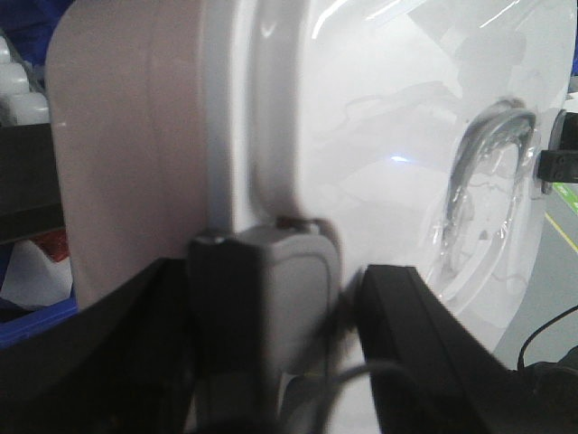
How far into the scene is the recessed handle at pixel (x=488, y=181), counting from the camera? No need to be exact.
7 inches

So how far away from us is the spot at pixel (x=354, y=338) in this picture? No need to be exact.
5 inches

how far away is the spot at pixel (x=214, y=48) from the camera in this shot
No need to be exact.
4 inches

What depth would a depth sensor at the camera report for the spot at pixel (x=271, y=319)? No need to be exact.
3 inches

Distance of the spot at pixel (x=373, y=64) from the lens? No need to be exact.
4 inches

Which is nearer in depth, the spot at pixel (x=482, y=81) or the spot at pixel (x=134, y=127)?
the spot at pixel (x=134, y=127)

